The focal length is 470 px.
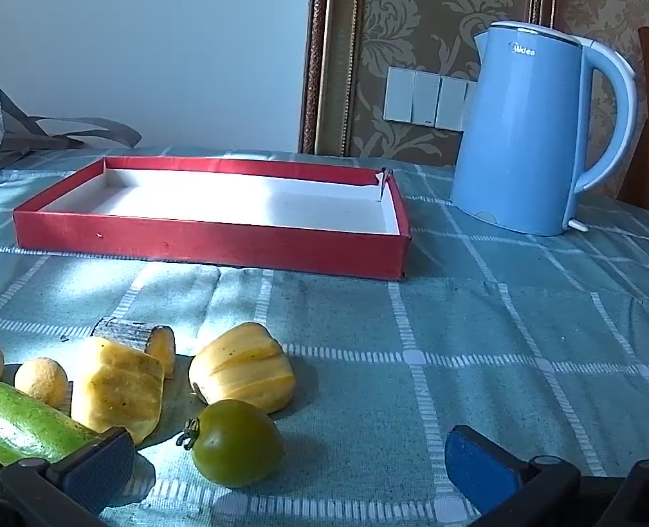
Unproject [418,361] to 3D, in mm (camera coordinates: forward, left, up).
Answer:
(268, -54, -55)

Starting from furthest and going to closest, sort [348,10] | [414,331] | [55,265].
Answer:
[348,10]
[55,265]
[414,331]

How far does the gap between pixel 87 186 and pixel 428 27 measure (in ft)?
1.863

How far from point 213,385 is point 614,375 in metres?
0.253

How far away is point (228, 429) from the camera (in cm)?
16.8

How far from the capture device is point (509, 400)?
24.2 cm

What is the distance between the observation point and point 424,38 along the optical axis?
0.709 m

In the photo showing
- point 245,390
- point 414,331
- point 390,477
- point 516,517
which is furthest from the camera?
point 414,331

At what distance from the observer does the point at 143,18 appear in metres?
0.717

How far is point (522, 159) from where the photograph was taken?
48.5 cm

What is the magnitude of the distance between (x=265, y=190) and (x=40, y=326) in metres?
0.292

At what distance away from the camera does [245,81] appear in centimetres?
76.4

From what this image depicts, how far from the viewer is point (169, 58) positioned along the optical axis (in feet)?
2.446

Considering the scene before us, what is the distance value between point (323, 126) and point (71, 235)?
50.1 centimetres

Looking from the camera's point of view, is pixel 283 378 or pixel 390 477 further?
pixel 283 378

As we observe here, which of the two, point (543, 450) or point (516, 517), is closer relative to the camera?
point (516, 517)

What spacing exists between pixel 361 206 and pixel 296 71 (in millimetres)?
382

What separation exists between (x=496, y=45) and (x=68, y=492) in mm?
551

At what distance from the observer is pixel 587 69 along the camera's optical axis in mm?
440

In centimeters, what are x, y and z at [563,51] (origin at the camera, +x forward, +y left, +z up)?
(43.2, -25.5, 23.1)

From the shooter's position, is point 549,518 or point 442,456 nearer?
point 549,518

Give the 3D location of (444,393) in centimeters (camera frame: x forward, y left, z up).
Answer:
(24.4, -6.5, -6.8)

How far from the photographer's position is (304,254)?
1.121ft
